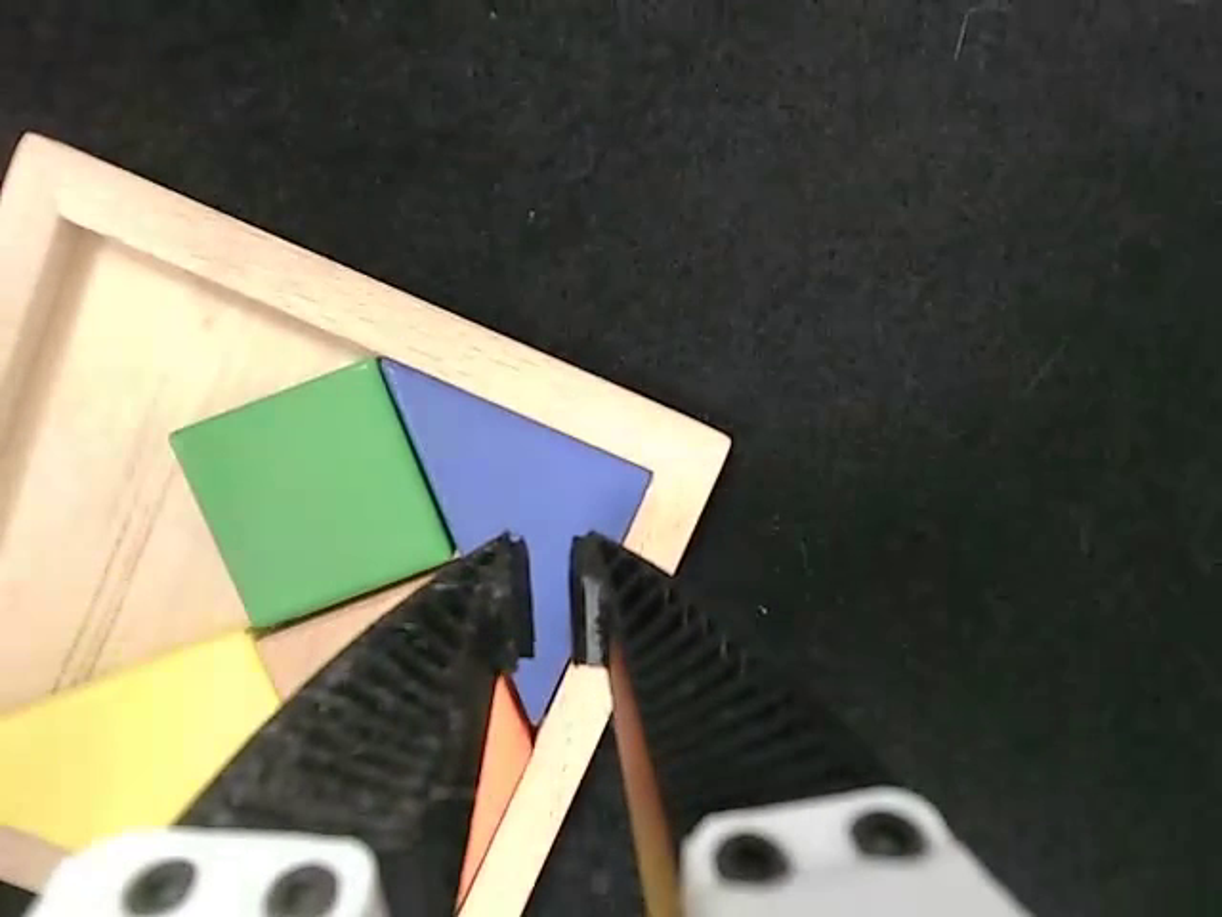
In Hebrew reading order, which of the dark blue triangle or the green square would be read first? the dark blue triangle
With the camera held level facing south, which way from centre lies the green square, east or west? east
